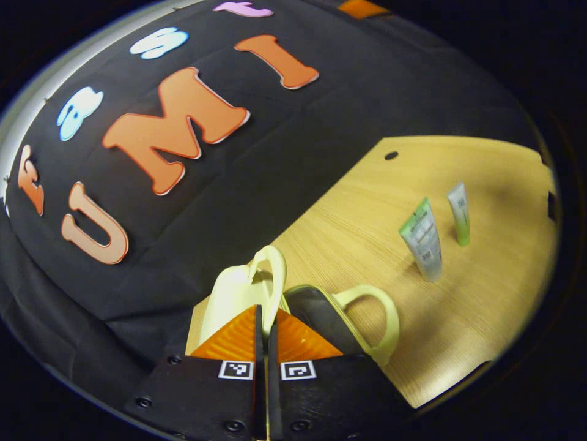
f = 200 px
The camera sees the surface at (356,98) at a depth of 534 millimetres.
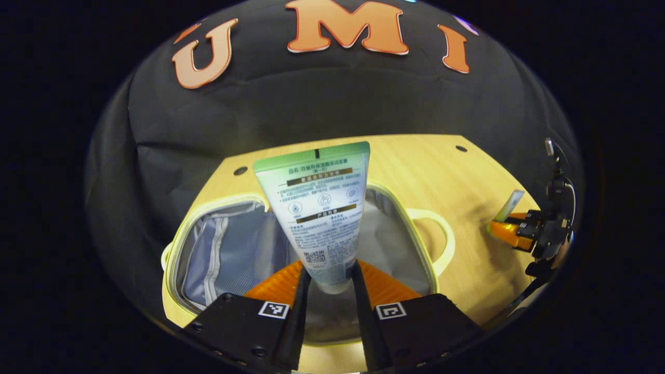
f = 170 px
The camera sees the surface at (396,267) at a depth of 215 millimetres.
